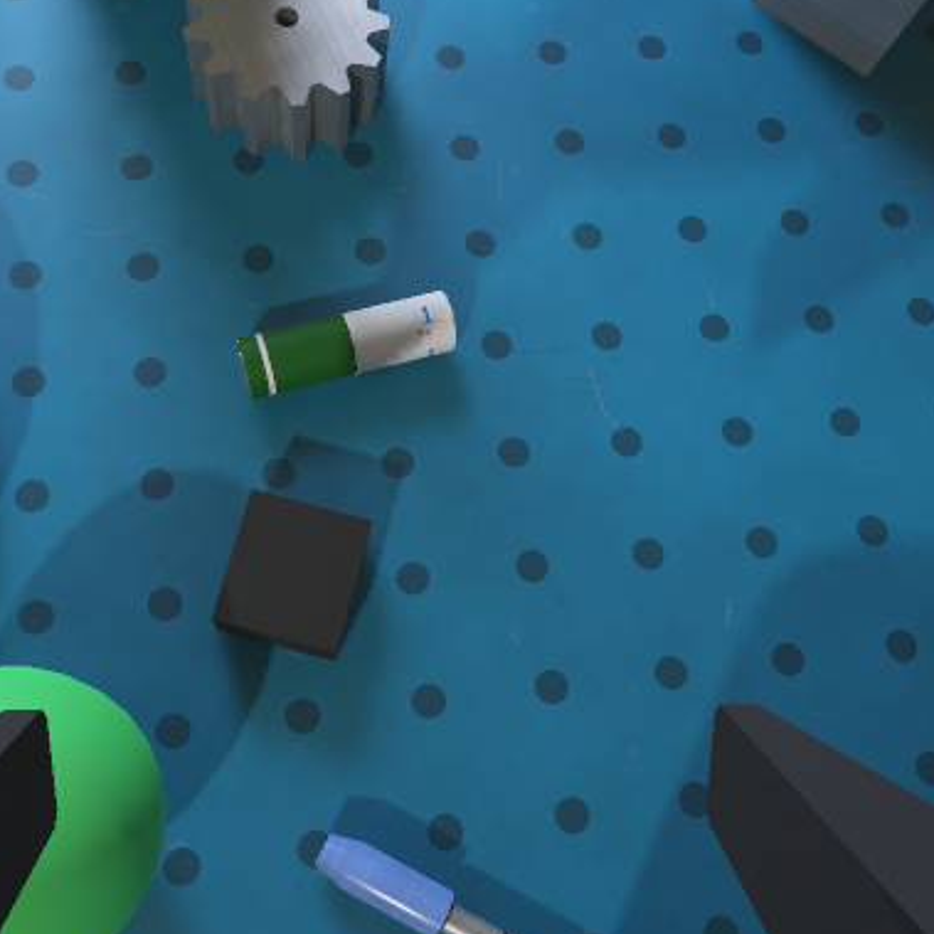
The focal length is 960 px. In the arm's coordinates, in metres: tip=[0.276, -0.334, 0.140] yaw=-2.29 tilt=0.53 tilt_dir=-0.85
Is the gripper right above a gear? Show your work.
Gear: at (287, 48)
Spot straight below the gripper: (352, 771)
Gap right in the image ≈ -0.016 m
Gap up in the image ≈ 0.168 m
Image right, in the arm's axes = (cos(yaw), sin(yaw)) = (cos(-2.29), sin(-2.29)) = (-0.659, -0.752)
Image up, in the arm's axes = (-sin(yaw), cos(yaw)) = (0.752, -0.659)
Move = gap right × image right + gap up × image up = -0.016 × (-0.659, -0.752) + 0.168 × (0.752, -0.659) = (0.137, -0.099) m
New position = tip + move = (0.276, -0.334) + (0.137, -0.099) = (0.413, -0.433) m
Distance to move = √(0.137² + (-0.099)²) = 0.169 m
Lined up (within 0.02 m)? 0.169 ≥ 0.02, so no
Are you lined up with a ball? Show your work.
Ball: at (92, 814)
Spot straight below the gripper: (352, 771)
Gap right in the image ≈ -0.044 m
Gap up in the image ≈ -0.007 m
Image right, in the arm's axes = (cos(yaw), sin(yaw)) = (cos(-2.29), sin(-2.29)) = (-0.659, -0.752)
Image up, in the arm's axes = (-sin(yaw), cos(yaw)) = (0.752, -0.659)
Move = gap right × image right + gap up × image up = -0.044 × (-0.659, -0.752) + (-0.007) × (0.752, -0.659) = (0.024, 0.038) m
New position = tip + move = (0.276, -0.334) + (0.024, 0.038) = (0.300, -0.296) m
Distance to move = √(0.024² + 0.038²) = 0.045 m
Lined up (within 0.02 m)? 0.045 ≥ 0.02, so no
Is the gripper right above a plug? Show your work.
Plug: at (437, 913)
Spot straight below the gripper: (352, 771)
Gap right in the image ≈ 0.017 m
Gap up in the image ≈ -0.028 m
Image right, in the arm's axes = (cos(yaw), sin(yaw)) = (cos(-2.29), sin(-2.29)) = (-0.659, -0.752)
Image up, in the arm's axes = (-sin(yaw), cos(yaw)) = (0.752, -0.659)
Move = gap right × image right + gap up × image up = 0.017 × (-0.659, -0.752) + (-0.028) × (0.752, -0.659) = (-0.032, 0.006) m
New position = tip + move = (0.276, -0.334) + (-0.032, 0.006) = (0.244, -0.328) m
Distance to move = √((-0.032)² + 0.006²) = 0.033 m
Lined up (within 0.02 m)? 0.033 ≥ 0.02, so no
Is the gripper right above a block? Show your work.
Block: at (292, 575)
Spot straight below the gripper: (352, 771)
Gap right in the image ≈ -0.013 m
Gap up in the image ≈ 0.041 m
Image right, in the arm's axes = (cos(yaw), sin(yaw)) = (cos(-2.29), sin(-2.29)) = (-0.659, -0.752)
Image up, in the arm's axes = (-sin(yaw), cos(yaw)) = (0.752, -0.659)
Move = gap right × image right + gap up × image up = -0.013 × (-0.659, -0.752) + 0.041 × (0.752, -0.659) = (0.039, -0.017) m
New position = tip + move = (0.276, -0.334) + (0.039, -0.017) = (0.315, -0.351) m
Distance to move = √(0.039² + (-0.017)²) = 0.043 m
Lined up (within 0.02 m)? 0.043 ≥ 0.02, so no
